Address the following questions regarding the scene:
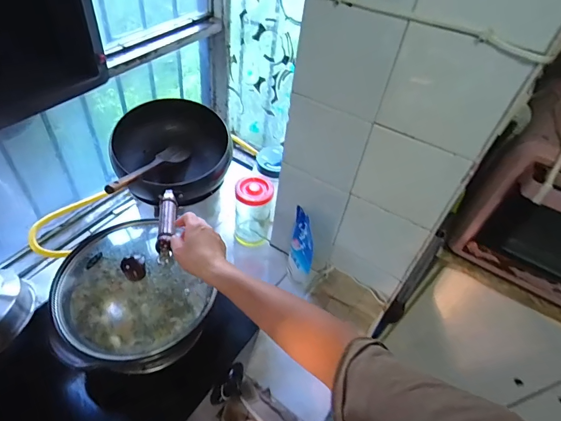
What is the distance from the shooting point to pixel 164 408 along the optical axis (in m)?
0.590

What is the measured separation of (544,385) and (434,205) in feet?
2.218

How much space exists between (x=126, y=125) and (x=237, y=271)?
534 millimetres

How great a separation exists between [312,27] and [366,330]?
1.953 feet

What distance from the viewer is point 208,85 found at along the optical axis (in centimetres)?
108.0

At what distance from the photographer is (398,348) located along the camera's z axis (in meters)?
1.125

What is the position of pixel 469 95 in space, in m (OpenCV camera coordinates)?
(0.241, -0.148, 0.490)

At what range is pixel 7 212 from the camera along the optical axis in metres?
0.781

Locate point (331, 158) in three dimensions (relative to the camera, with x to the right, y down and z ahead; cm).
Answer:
(9.1, -9.3, 66.9)

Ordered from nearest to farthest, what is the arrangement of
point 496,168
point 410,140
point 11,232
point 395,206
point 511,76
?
point 511,76
point 410,140
point 395,206
point 496,168
point 11,232

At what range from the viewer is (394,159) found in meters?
0.595

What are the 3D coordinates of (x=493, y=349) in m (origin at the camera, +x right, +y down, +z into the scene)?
(0.527, 0.346, 0.952)

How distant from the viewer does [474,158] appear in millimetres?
536

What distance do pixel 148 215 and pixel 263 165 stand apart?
30.5cm

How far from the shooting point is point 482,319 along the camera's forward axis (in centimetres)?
91.9

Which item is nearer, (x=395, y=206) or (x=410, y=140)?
(x=410, y=140)

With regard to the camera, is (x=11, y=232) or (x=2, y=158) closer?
(x=2, y=158)

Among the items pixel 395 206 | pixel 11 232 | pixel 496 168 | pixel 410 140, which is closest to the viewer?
pixel 410 140

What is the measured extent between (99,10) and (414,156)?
712 mm

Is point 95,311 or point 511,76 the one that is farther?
point 95,311

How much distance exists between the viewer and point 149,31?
0.886m

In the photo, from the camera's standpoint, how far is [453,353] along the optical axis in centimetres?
103.3

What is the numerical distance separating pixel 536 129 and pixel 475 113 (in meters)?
0.265
